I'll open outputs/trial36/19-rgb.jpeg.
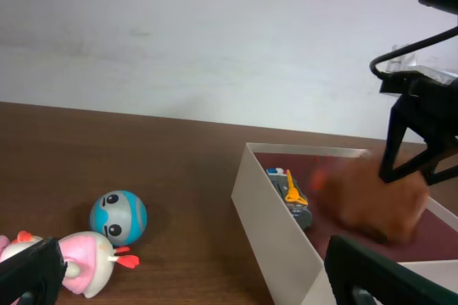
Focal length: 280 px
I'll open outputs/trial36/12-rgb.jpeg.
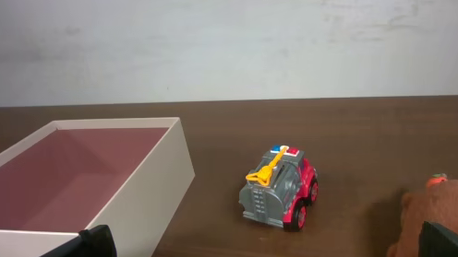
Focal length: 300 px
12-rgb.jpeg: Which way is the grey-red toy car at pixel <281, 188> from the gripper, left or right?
Right

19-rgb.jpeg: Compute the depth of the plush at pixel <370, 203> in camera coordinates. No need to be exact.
About 31 cm

